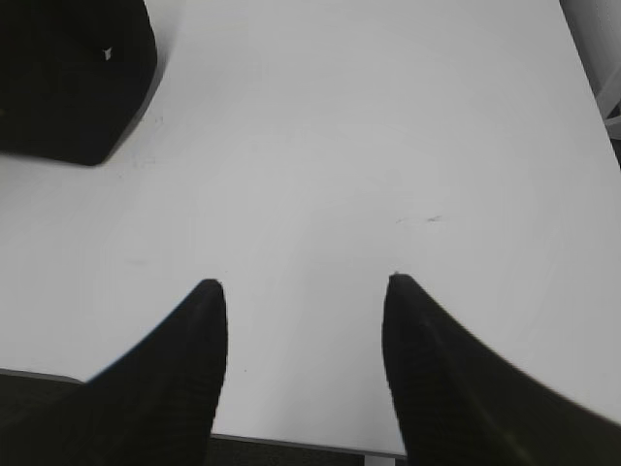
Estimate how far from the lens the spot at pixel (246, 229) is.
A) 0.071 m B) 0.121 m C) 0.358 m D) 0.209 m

C) 0.358 m

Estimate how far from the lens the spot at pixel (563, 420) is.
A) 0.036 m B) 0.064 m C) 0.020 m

B) 0.064 m

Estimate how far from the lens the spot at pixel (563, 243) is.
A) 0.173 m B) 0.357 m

B) 0.357 m

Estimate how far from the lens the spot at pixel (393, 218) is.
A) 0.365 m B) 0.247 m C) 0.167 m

A) 0.365 m

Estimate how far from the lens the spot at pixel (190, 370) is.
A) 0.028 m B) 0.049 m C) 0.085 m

C) 0.085 m

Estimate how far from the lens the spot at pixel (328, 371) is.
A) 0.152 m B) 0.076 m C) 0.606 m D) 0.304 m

D) 0.304 m

